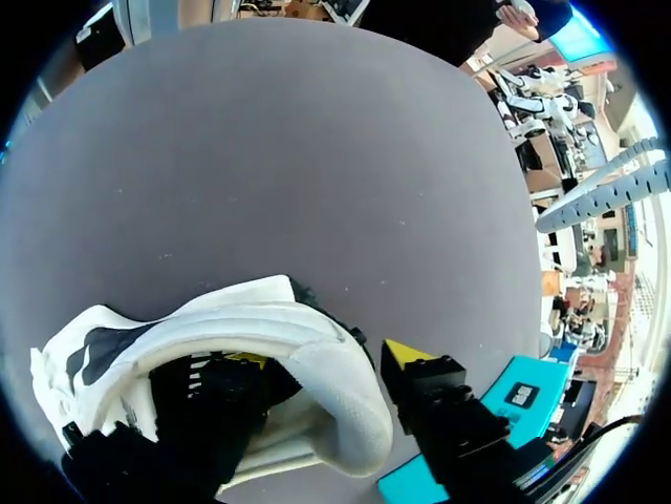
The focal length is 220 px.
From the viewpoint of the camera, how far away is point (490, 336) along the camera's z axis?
26.3cm

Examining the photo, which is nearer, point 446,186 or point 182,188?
point 182,188

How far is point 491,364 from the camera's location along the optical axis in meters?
0.27

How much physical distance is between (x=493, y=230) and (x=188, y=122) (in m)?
0.40

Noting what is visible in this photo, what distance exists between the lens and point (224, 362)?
0.07 metres

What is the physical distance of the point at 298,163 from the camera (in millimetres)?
165

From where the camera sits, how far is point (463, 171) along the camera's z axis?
25.3 cm

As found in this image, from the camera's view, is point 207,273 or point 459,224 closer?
point 207,273

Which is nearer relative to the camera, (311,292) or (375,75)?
(311,292)

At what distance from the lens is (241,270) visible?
14.6cm

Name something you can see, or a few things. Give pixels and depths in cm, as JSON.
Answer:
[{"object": "shoe", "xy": [210, 324], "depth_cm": 7.2}]

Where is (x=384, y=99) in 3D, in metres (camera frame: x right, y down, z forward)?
(0.060, -0.186, 0.208)

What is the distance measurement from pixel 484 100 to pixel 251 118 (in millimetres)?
564

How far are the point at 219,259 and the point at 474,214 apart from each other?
0.30 metres

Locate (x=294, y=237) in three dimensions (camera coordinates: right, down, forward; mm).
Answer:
(-29, -14, 161)

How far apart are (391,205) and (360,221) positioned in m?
0.04

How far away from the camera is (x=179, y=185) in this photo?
0.425ft

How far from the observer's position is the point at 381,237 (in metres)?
0.19
